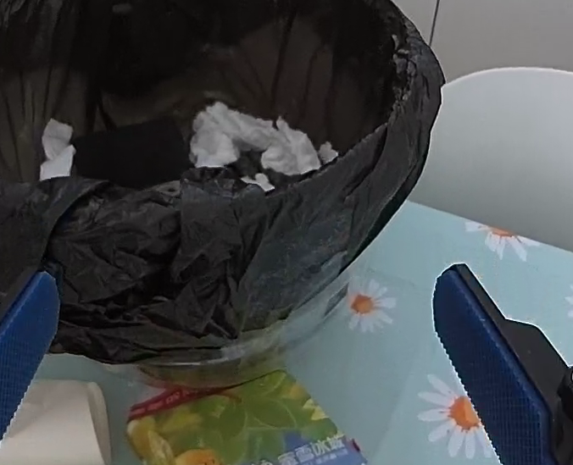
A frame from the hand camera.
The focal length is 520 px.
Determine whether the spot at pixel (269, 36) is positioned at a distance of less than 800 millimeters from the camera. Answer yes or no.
yes

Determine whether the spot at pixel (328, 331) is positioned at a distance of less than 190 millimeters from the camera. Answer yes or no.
no

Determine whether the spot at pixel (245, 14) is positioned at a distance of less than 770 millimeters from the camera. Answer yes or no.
yes

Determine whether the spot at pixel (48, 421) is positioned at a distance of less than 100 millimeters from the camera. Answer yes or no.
no

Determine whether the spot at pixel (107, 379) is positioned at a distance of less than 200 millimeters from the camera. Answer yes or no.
no

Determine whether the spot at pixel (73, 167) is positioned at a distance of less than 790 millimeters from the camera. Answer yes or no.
yes

